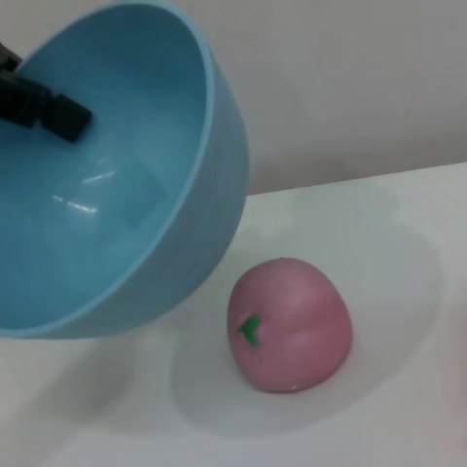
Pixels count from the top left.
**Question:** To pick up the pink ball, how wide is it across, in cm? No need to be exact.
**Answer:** 6 centimetres

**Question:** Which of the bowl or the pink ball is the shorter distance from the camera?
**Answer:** The pink ball

